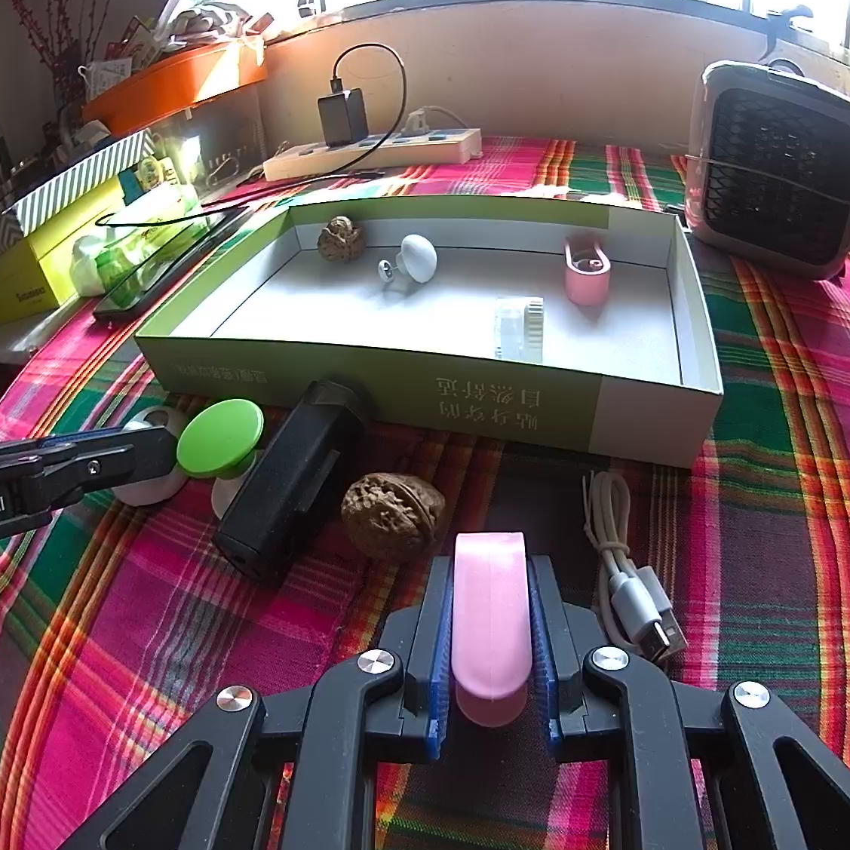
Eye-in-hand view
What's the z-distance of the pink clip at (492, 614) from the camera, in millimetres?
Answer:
102
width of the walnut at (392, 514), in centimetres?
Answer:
2.8
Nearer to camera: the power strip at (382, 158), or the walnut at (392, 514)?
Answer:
walnut
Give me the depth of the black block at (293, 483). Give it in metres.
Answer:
0.125
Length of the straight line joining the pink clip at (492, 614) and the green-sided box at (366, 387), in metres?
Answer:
0.089
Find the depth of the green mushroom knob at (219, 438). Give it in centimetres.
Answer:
13.1
